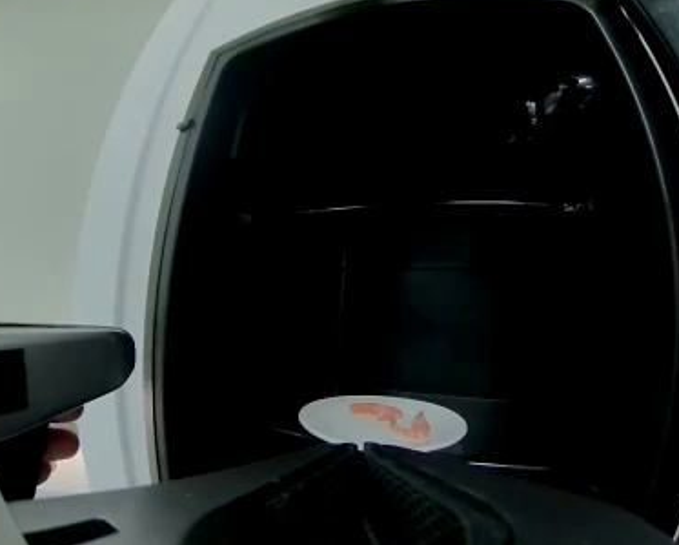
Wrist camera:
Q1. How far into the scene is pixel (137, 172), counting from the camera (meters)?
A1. 0.555

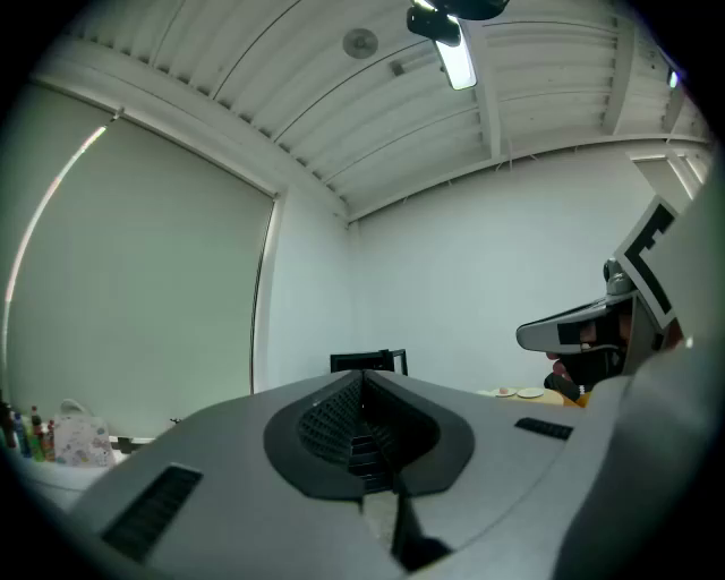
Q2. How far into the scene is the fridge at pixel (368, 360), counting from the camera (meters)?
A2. 1.198

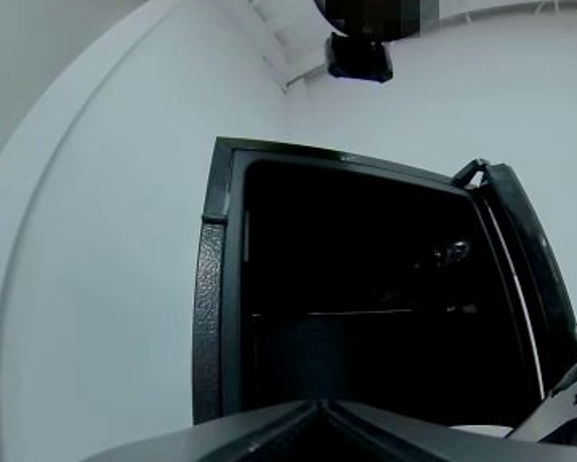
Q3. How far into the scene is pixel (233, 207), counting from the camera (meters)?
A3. 0.239

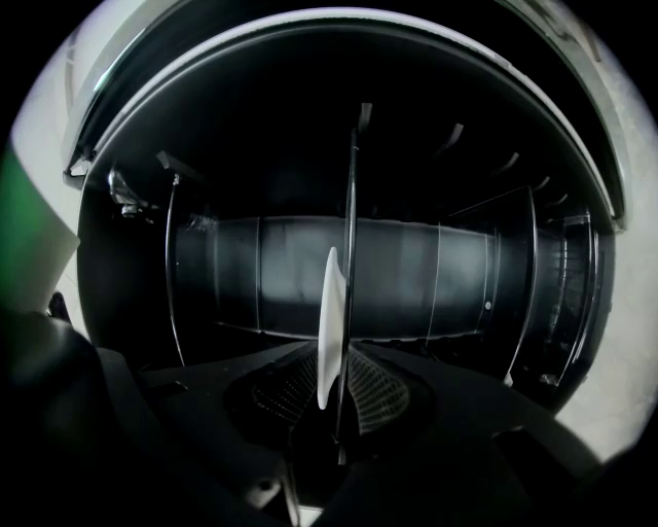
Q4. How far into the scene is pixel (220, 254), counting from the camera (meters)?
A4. 0.367

